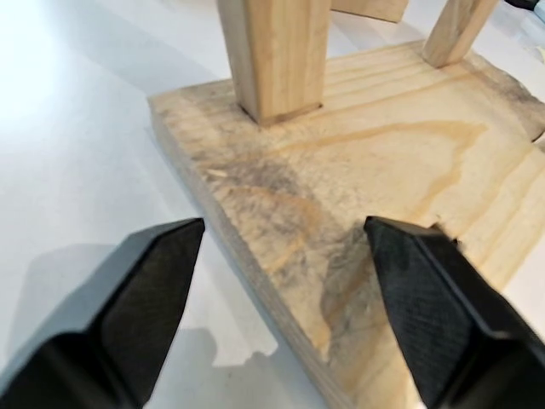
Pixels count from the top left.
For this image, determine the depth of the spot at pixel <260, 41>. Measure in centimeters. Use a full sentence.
Seen from the camera, the spot at pixel <260, 41> lies at a depth of 10.3 centimeters.
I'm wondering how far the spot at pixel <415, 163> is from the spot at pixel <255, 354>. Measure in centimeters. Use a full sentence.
The spot at pixel <415, 163> lies at a distance from the spot at pixel <255, 354> of about 11.5 centimeters.
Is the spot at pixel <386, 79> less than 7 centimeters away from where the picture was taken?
no
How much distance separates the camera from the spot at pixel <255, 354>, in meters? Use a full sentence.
Along the camera's viewing axis, the spot at pixel <255, 354> is 0.102 meters out.
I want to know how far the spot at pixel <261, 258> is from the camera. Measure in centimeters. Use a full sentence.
The distance between the lens and the spot at pixel <261, 258> is 9.3 centimeters.
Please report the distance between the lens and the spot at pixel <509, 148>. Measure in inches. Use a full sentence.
The distance from the camera to the spot at pixel <509, 148> is 5.9 inches.
